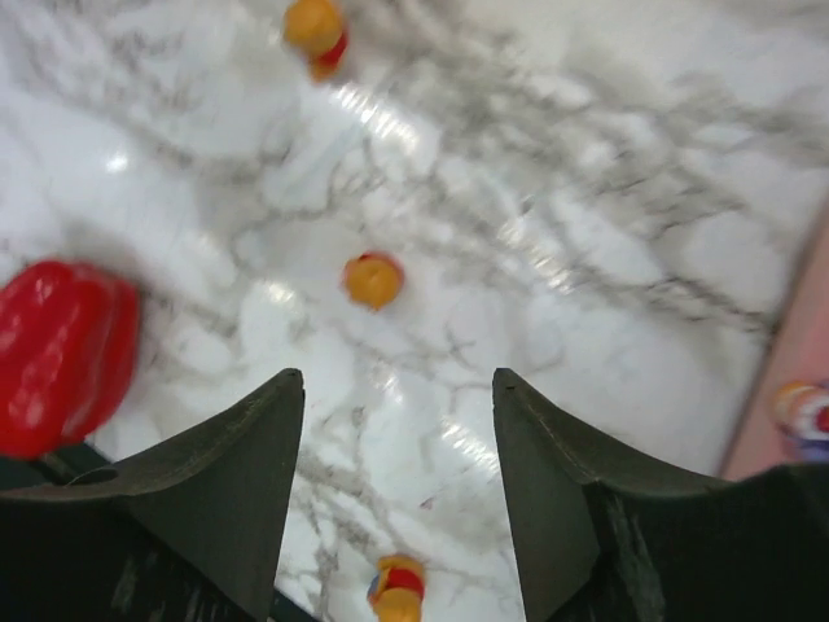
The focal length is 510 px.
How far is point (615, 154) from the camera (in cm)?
26.9
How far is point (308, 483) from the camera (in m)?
0.308
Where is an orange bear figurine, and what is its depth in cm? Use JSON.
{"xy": [398, 586], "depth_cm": 29.0}
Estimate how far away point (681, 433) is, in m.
0.298
